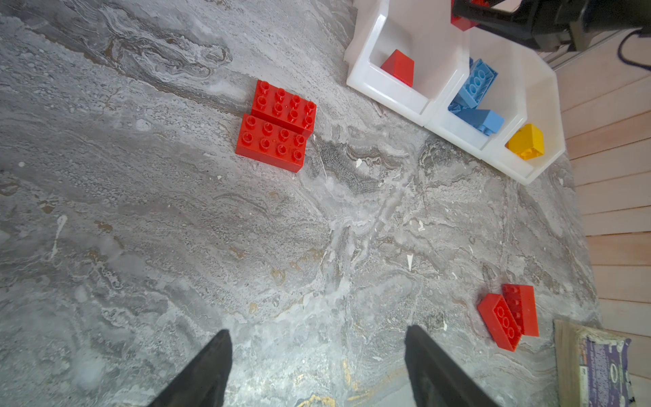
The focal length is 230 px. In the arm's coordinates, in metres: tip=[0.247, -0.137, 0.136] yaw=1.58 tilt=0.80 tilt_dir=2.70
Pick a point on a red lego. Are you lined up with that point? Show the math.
Red lego: pixel (399, 67)
Spot straight below the gripper: (259, 302)
Error right in the image ≈ 0.151 m
Error up in the image ≈ 0.259 m
Image right, in the arm's axes = (cos(yaw), sin(yaw)) = (cos(1.58), sin(1.58)) = (-0.009, 1.000)
Image up, in the arm's axes = (-sin(yaw), cos(yaw)) = (-1.000, -0.009)
Move = error right * image right + error up * image up = 0.151 * (-0.009, 1.000) + 0.259 * (-1.000, -0.009) = (-0.260, 0.149) m
Goal = tip + move = (0.247, -0.137) + (-0.260, 0.149) = (-0.013, 0.012) m
Length of the move = sqrt((-0.260)^2 + 0.149^2) = 0.300 m
Lined up (within 0.02 m)? 0.300 >= 0.02, so no
